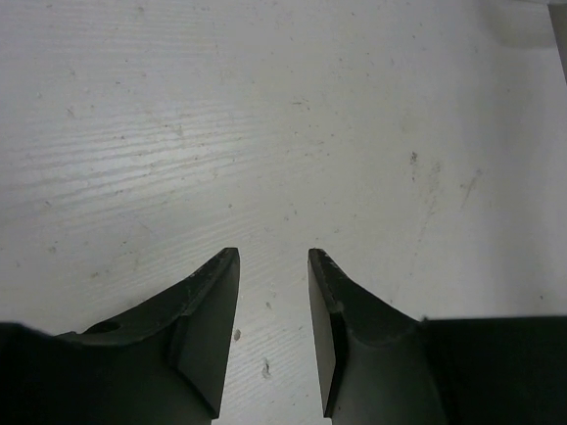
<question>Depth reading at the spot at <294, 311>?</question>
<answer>22.6 cm.</answer>
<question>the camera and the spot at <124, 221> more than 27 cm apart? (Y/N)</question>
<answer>N</answer>
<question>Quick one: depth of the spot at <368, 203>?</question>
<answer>The depth is 27.2 cm.</answer>
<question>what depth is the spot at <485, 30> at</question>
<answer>The depth is 40.3 cm.</answer>
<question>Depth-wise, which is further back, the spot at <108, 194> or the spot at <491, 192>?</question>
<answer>The spot at <491, 192> lies farther out.</answer>
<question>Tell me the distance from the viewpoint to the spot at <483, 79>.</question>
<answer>Roughly 38.9 cm from the viewpoint.</answer>
